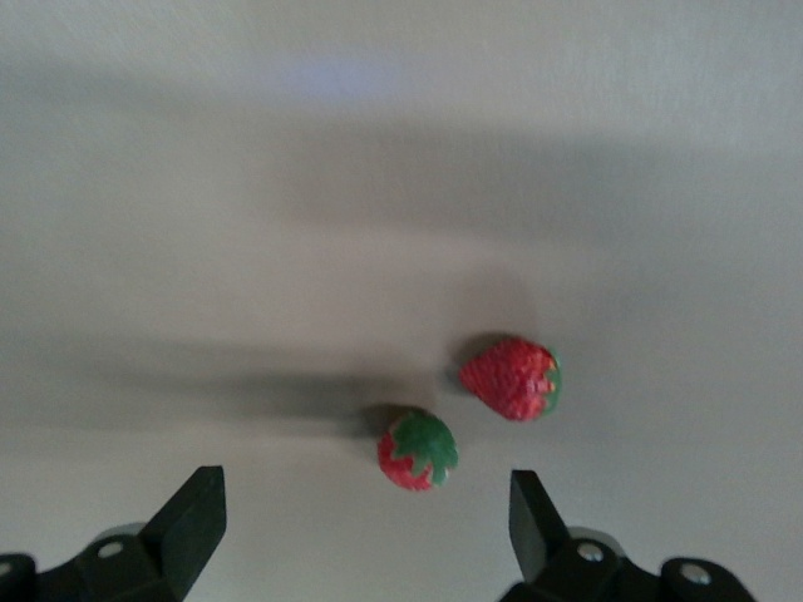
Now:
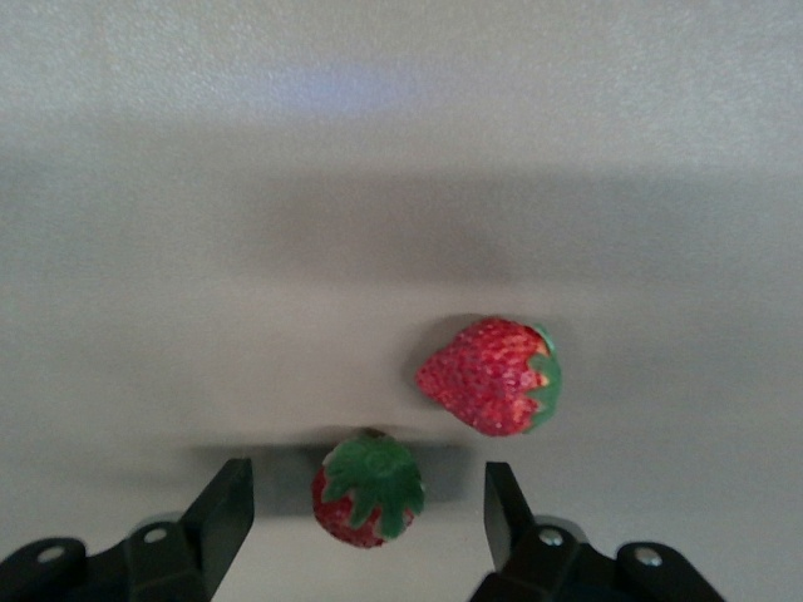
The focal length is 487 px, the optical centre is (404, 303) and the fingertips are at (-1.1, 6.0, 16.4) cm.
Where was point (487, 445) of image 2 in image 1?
[507, 426]
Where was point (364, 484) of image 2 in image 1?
[421, 450]
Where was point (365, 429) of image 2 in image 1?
[416, 409]
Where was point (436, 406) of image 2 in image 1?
[472, 396]
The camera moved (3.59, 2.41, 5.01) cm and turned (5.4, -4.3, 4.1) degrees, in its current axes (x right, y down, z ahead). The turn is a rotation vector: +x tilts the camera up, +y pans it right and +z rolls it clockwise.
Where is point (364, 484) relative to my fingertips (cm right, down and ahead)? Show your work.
In image 1: (421, 450)
Lens distortion: small
Without the rotation = (421, 450) rotated by (-5.4, 4.3, -4.1) degrees = (472, 500)
Disparity in x = 472 − 364 = 108 px
Pixels from centre = 472 − 404 = 68 px
Depth = (focal length × move right − pixels from centre × move ahead) ÷ disparity = (487 × 3.59 − 68 × 5.01) ÷ 108 = (1748.33 − 340.68) ÷ 108 = 1407.65 ÷ 108 = 13.0 cm
Right of the camera = (x − centre x) × depth ÷ focal length = (364 − 404) × 13.0 ÷ 487 = -1.1 cm
Down from the camera = (y − centre y) × depth ÷ focal length = (484 − 303) × 13.0 ÷ 487 = 4.8 cm
Offset = (right, down, depth) − fingertips = (-1.1, 4.8, 13.0) − (-1.1, 6.0, 16.4) = (0.0, -1.2, -3.4) cm
Is that point where the fingertips would close? maybe
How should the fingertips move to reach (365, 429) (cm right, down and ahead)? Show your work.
In image 1: (416, 409)
Lens distortion: small
Without the rotation = (416, 409) rotated by (-5.4, 4.3, -4.1) degrees = (463, 456)
Disparity in x = 463 − 365 = 98 px
Pixels from centre = 463 − 404 = 59 px
Depth = (focal length × move right − pixels from centre × move ahead) ÷ disparity = (487 × 3.59 − 59 × 5.01) ÷ 98 = (1748.33 − 295.59) ÷ 98 = 1452.74 ÷ 98 = 14.8 cm
Right of the camera = (x − centre x) × depth ÷ focal length = (365 − 404) × 14.8 ÷ 487 = -1.2 cm
Down from the camera = (y − centre y) × depth ÷ focal length = (429 − 303) × 14.8 ÷ 487 = 3.8 cm
Offset = (right, down, depth) − fingertips = (-1.2, 3.8, 14.8) − (-1.1, 6.0, 16.4) = (-0.1, -2.2, -1.6) cm
Is that point where the fingertips would close? no
